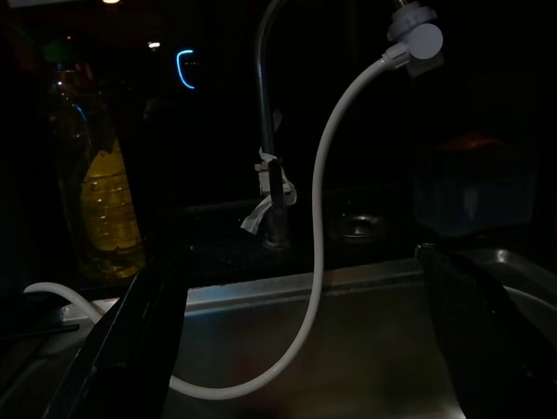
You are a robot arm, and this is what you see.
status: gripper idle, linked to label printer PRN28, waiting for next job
Question: Tell me the distance between the camera and the point at (407, 25). Answer in inches.
Answer: 12.1 inches

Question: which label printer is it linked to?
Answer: PRN28

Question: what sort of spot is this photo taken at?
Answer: a dimly lit sink

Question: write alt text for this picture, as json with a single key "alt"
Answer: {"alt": "a dark view of a metal sink with a white hose curving over it, a faucet with cloth tied round it, and a bottle of yellow liquid on the left"}

Question: how far away is the tap near (266, 122) from the camera in this shot
Answer in inches.
Answer: 16.2 inches

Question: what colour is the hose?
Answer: the hose is white.

